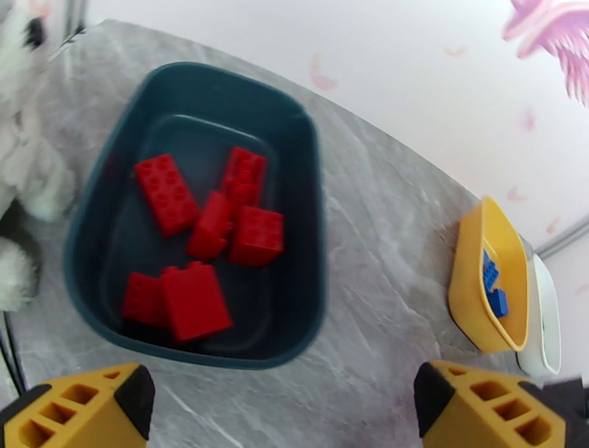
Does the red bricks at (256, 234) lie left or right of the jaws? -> Left
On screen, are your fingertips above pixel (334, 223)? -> No
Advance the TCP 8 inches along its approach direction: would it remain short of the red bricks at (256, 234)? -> No
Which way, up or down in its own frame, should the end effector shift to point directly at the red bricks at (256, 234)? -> Down
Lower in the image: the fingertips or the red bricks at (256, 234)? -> The fingertips
